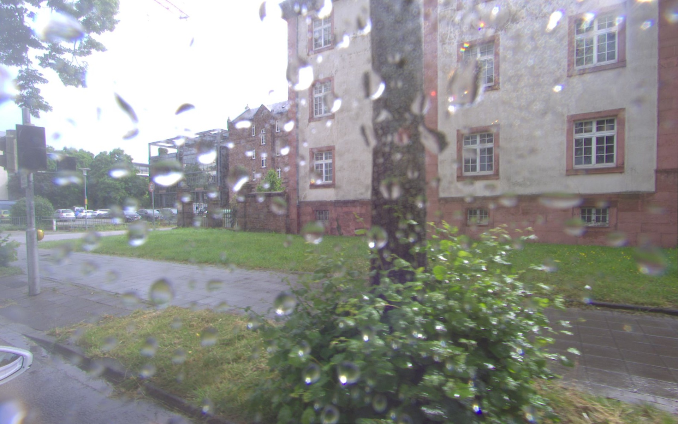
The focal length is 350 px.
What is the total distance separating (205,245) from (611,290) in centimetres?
1111

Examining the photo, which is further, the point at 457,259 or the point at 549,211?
the point at 549,211

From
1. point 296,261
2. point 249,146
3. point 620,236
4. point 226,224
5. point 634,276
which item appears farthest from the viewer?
point 249,146

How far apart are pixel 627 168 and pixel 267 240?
1245 cm

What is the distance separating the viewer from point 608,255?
794cm

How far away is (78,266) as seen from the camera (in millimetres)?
8852

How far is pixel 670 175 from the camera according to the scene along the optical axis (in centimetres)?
1074

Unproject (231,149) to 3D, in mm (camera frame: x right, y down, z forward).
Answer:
(-20798, -12821, 66999)

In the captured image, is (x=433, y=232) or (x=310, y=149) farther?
(x=310, y=149)

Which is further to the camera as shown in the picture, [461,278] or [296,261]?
[296,261]

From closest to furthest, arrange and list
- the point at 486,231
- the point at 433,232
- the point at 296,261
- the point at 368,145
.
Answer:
the point at 433,232, the point at 296,261, the point at 486,231, the point at 368,145

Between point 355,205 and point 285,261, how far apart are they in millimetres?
8561

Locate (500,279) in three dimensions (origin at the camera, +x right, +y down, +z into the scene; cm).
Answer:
(280, 102, 603)

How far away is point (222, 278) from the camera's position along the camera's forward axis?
715 cm

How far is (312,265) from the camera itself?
793 cm

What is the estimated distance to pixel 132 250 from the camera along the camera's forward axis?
38.0ft

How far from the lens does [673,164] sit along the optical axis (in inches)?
421

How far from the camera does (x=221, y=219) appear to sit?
73.7ft

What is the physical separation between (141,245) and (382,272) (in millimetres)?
10001

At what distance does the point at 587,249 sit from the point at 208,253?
1094 centimetres

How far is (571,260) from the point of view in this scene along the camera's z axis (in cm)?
743

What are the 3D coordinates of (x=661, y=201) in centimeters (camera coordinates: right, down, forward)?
(1008, -51, 1084)

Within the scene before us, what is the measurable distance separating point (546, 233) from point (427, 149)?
40.1 feet
